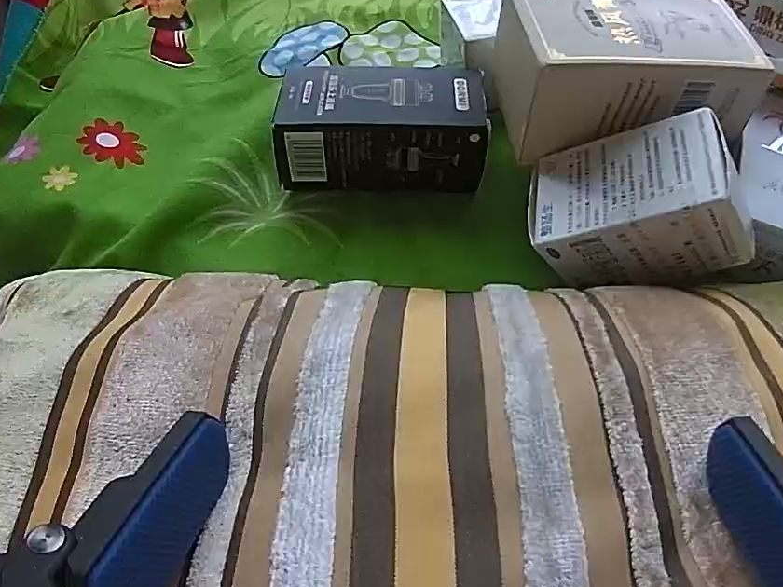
Q: Please say whether the black rectangular box seen at <379, 130> is narrow enough for gripper fingers that open to 5 in.
A: yes
Q: In the picture, would the bright green cartoon-printed cloth seen at <121, 184> be moved right or left to get to the black rectangular box seen at <379, 130>?
A: right
